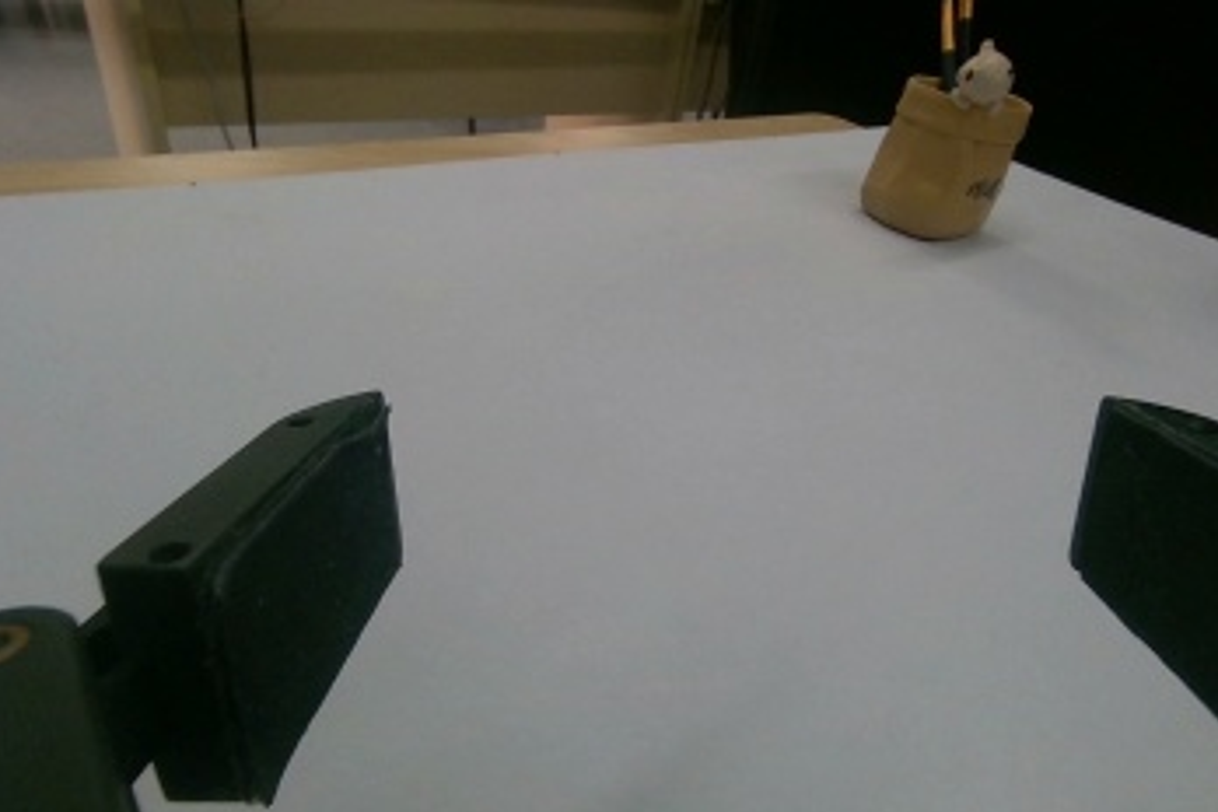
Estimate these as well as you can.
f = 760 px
The estimated width of the tan pouch-shaped holder is 7.5 cm.
The depth of the tan pouch-shaped holder is 42.9 cm.
